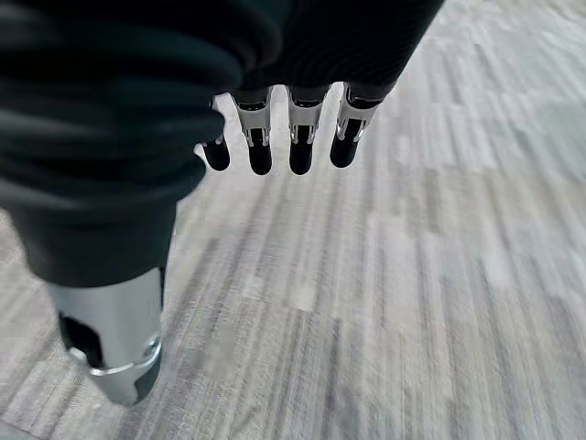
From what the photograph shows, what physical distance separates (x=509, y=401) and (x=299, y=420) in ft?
1.119

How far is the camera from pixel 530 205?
706mm

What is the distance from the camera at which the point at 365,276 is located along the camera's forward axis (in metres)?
0.606

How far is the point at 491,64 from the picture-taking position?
1.038m

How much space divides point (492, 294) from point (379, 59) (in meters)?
0.665

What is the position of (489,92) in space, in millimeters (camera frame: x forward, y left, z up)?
(956, -695, 469)

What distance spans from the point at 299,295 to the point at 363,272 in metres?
0.144

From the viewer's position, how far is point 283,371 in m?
0.509

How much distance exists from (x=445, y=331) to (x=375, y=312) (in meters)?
0.126

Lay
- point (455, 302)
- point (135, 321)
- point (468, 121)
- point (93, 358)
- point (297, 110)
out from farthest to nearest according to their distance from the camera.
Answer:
point (468, 121) > point (455, 302) > point (297, 110) > point (93, 358) > point (135, 321)

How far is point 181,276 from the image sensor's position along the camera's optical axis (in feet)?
2.025

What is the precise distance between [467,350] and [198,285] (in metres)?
0.523

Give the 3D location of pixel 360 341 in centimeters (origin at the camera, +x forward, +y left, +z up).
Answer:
(53.3, -14.9, -19.8)

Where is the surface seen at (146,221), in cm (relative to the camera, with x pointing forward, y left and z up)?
(5.5, 2.5, 0.2)

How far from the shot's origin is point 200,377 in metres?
0.508

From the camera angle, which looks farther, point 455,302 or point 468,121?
point 468,121

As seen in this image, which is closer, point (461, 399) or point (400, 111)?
point (461, 399)

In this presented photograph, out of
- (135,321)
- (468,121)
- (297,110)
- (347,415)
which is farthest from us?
(468,121)

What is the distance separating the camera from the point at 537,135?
84.9 centimetres

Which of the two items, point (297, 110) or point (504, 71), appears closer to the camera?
point (297, 110)

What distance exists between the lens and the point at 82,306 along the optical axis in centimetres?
6.1

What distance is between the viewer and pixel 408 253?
0.636m

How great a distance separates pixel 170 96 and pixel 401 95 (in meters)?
1.102
